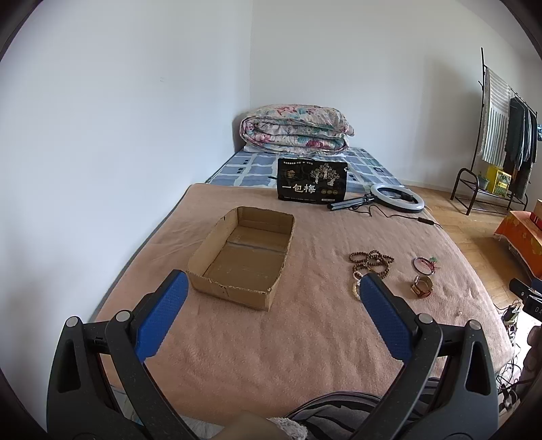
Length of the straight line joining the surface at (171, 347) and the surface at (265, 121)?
My estimate is 49.9 inches.
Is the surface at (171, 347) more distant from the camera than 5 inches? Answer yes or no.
yes
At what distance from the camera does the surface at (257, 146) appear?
The surface at (257, 146) sits about 52.2 inches away.
